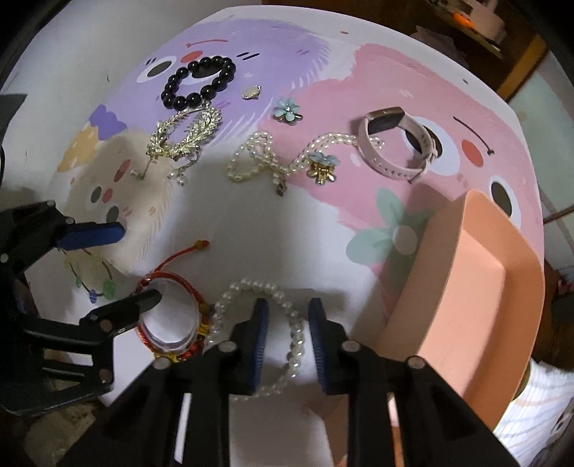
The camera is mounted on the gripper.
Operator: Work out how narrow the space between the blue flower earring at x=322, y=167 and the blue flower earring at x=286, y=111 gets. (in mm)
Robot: Approximately 34 millimeters
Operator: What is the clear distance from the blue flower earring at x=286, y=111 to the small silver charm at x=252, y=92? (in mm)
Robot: Approximately 30 millimeters
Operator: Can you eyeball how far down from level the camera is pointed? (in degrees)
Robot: Approximately 75 degrees
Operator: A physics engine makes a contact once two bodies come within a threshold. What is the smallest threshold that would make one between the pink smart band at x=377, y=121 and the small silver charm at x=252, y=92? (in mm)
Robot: Approximately 97 millimeters
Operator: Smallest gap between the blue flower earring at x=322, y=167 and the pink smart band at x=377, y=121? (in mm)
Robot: Approximately 19 millimeters
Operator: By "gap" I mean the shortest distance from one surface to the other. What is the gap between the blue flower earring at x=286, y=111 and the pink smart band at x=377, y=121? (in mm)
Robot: Approximately 46 millimeters
